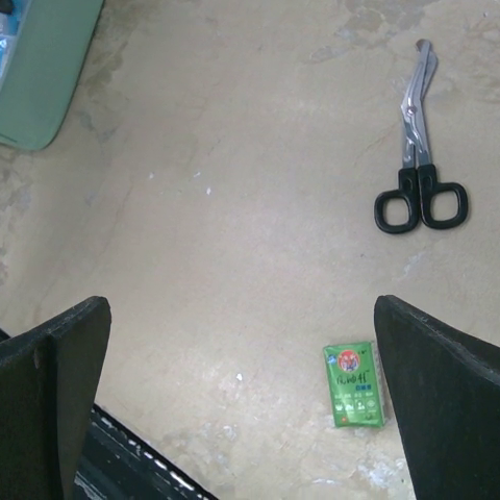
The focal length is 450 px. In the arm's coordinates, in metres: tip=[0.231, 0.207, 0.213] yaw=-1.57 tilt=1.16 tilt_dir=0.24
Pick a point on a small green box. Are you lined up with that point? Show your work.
Small green box: pixel (349, 358)
Where the gripper would land if lowered vertically: (380, 329)
Error right in the image ≈ -0.019 m
Error up in the image ≈ -0.021 m
Image right, in the arm's axes = (cos(yaw), sin(yaw)) = (cos(-1.57), sin(-1.57)) = (0.001, -1.000)
Image up, in the arm's axes = (-sin(yaw), cos(yaw)) = (1.000, 0.001)
Move = error right × image right + error up × image up = -0.019 × (0.001, -1.000) + (-0.021) × (1.000, 0.001) = (-0.021, 0.019) m
New position = tip + move = (0.231, 0.207) + (-0.021, 0.019) = (0.210, 0.226) m
Distance to move = √((-0.021)² + 0.019²) = 0.028 m
Lined up (within 0.02 m)? 0.028 ≥ 0.02, so no
